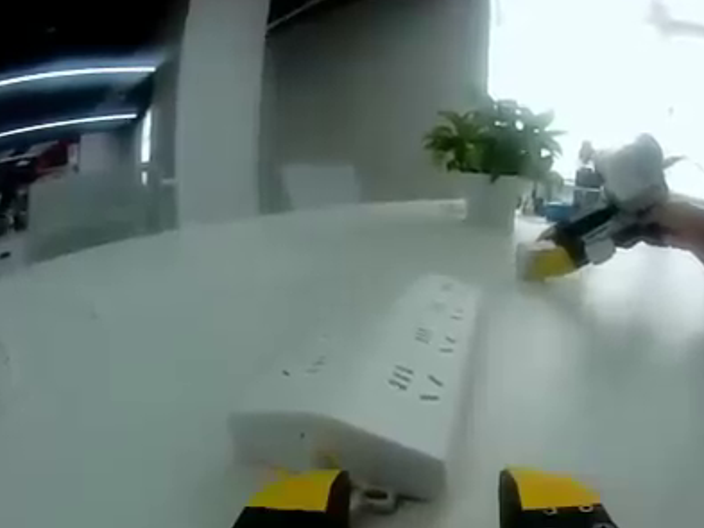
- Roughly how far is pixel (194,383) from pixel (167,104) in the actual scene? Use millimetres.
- about 2759 millimetres
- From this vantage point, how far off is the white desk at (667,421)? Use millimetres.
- about 143 millimetres
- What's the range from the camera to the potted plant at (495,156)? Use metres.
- about 0.825 metres
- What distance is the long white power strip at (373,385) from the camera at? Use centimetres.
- about 14.7 centimetres
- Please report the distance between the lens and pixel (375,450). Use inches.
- about 4.6 inches
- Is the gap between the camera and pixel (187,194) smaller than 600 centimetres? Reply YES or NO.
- YES
